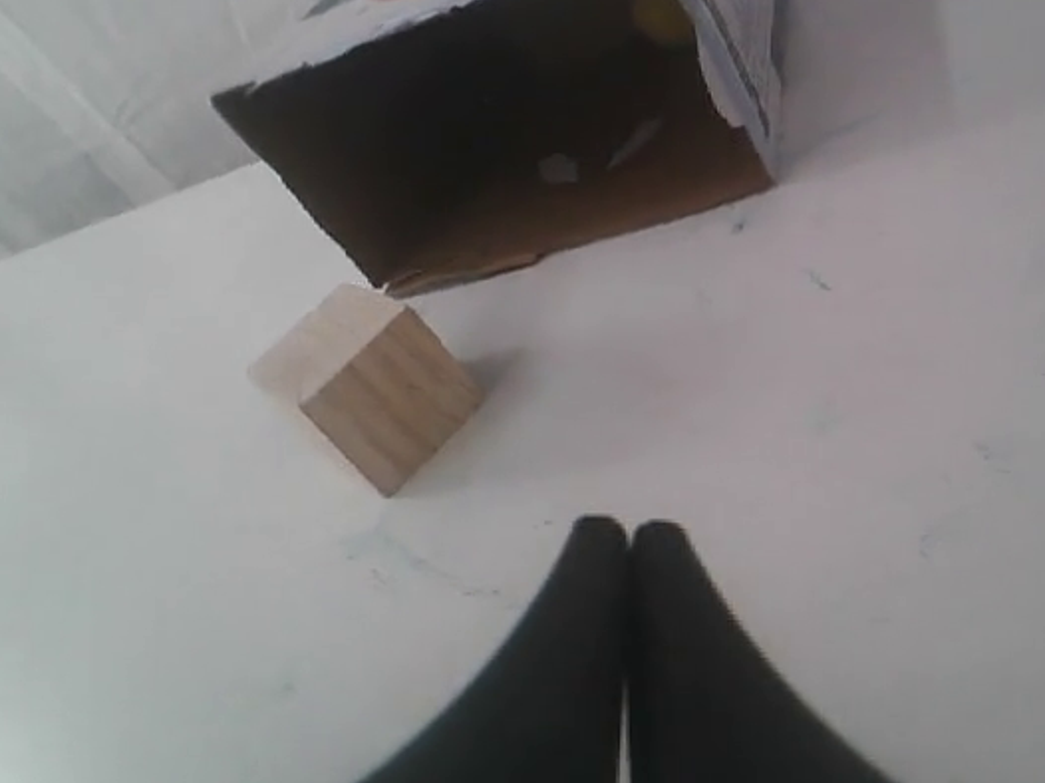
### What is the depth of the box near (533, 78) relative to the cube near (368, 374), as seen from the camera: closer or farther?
Farther

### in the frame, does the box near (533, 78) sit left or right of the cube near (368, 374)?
Right

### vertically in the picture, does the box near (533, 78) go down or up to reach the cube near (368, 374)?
Down

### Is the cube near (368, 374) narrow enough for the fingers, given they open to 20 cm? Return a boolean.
True

